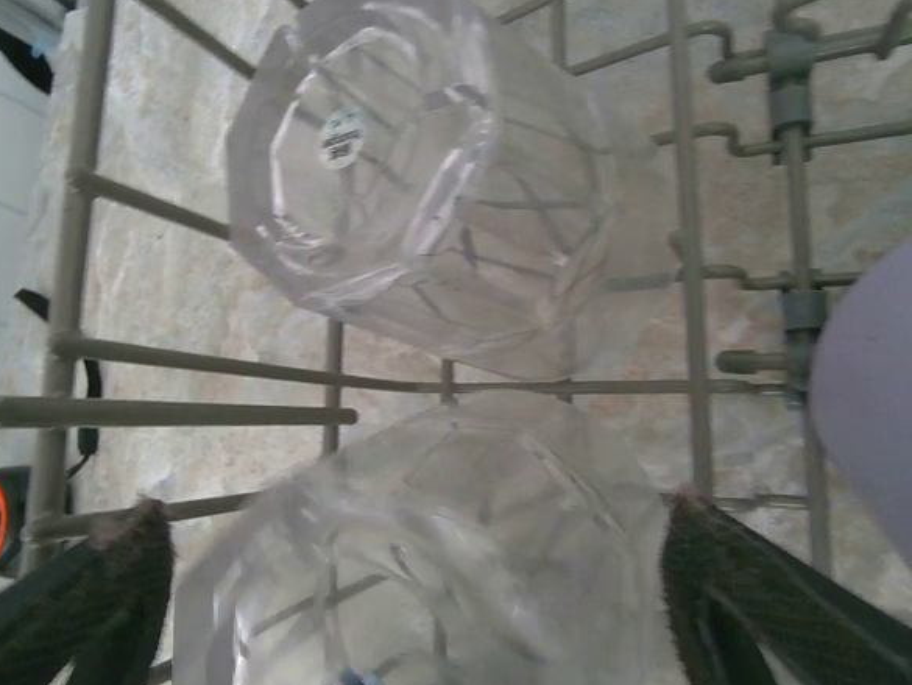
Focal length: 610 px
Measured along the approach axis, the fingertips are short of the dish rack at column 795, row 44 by 11.1 cm.
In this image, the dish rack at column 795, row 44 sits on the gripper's right.
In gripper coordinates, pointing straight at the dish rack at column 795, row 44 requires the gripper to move up.
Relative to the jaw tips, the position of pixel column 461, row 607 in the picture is lower.
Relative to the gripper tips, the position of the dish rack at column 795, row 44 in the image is higher.
